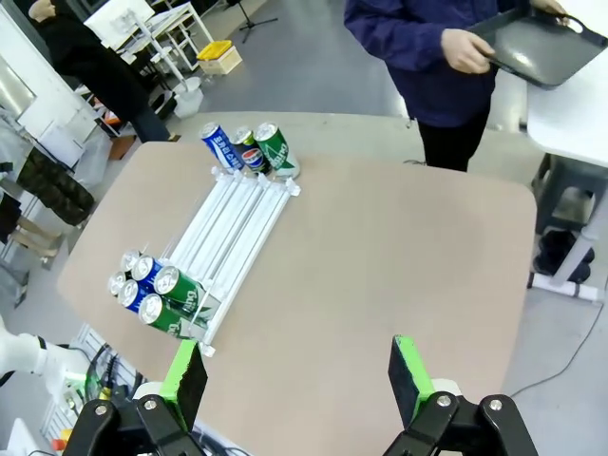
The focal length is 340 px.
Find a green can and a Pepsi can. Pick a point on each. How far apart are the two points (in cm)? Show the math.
Green can: pixel (157, 313), depth ≈ 49.9 cm
Pepsi can: pixel (248, 149), depth ≈ 69.9 cm
Difference across the image ≈ 32.4 cm
Depth difference = 69.9 - 49.9 = 20.0 cm
Total distance = √(difference across the image² + depth difference²) = √(32.4² + 20.0²) = 38.1 cm
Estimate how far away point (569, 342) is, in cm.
110.3
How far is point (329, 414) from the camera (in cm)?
47.2
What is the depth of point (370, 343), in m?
0.507
